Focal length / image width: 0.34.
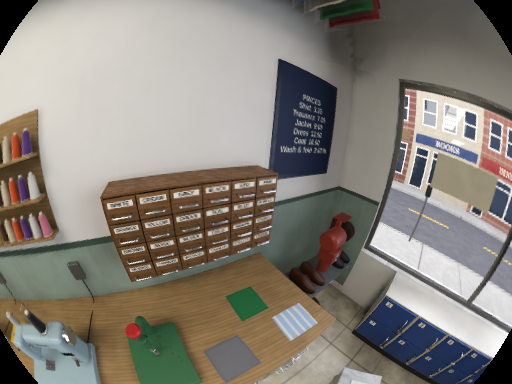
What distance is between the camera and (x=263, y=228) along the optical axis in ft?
2.994

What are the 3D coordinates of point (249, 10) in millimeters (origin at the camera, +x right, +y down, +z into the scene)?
(-38, -1050, 618)

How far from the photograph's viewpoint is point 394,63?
940 mm

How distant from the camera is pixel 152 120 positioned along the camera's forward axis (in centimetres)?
63.1

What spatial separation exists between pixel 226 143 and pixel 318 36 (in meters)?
1.183

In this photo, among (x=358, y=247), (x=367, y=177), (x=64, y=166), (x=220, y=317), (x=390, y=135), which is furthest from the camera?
(x=358, y=247)

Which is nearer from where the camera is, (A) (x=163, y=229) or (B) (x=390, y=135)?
(A) (x=163, y=229)

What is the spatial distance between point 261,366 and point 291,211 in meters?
1.128

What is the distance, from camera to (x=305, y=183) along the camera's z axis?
139.0cm

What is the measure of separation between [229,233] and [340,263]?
116.6 centimetres

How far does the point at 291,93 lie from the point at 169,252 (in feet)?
3.712

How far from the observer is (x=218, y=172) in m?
0.820

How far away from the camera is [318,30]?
0.914 m

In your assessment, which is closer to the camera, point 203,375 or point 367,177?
point 203,375

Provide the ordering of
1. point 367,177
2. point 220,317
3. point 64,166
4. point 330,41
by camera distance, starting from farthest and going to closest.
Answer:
point 367,177 → point 330,41 → point 220,317 → point 64,166

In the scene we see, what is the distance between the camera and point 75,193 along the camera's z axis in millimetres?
494

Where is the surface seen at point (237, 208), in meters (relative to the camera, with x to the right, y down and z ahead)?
(-0.086, 0.077, 0.809)

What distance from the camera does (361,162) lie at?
1.517 meters

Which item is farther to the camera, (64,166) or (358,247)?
(358,247)

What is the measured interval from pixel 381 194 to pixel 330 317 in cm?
121.2

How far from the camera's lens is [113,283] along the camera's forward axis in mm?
708

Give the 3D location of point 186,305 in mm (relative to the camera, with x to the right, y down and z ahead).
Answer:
(-397, 648, 798)

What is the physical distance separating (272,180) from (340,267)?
1151 millimetres
